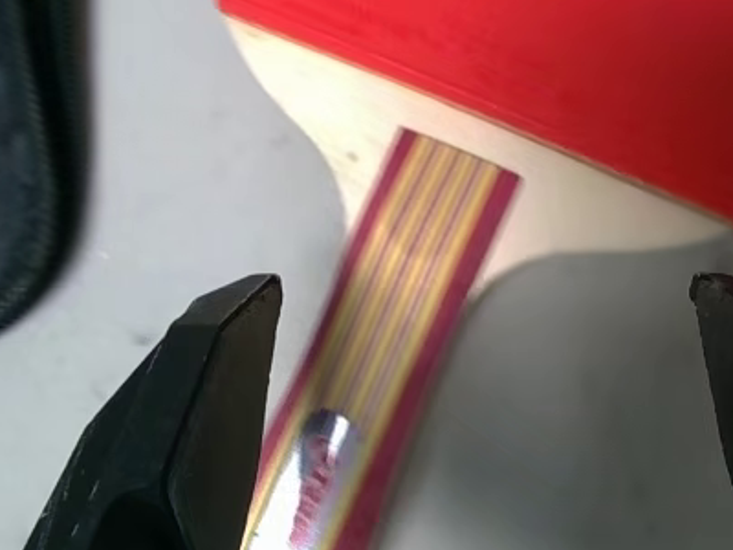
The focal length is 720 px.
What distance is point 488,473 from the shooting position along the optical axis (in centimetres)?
14.9

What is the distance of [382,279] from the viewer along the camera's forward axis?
149 millimetres

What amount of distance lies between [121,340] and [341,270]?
5.3 cm

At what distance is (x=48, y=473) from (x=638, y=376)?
0.426 ft

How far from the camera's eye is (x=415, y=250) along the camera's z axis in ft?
0.484

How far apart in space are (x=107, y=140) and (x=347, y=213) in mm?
60

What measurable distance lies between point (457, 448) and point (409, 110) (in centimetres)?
7.0

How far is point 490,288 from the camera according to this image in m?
0.150

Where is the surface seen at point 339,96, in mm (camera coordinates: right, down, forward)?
(-5, -37, 151)

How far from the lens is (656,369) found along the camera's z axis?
0.144m

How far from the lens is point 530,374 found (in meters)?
0.148

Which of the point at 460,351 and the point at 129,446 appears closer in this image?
the point at 129,446

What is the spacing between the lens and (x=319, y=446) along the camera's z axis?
150 millimetres

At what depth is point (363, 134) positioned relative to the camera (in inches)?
5.90

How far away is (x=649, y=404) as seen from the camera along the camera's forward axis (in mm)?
143

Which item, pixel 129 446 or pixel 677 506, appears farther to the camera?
pixel 677 506

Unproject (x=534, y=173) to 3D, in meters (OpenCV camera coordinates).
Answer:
(0.034, -0.020, 0.143)

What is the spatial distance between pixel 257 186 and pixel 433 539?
3.34 inches

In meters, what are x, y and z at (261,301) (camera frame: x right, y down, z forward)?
(-0.016, 0.004, 0.112)
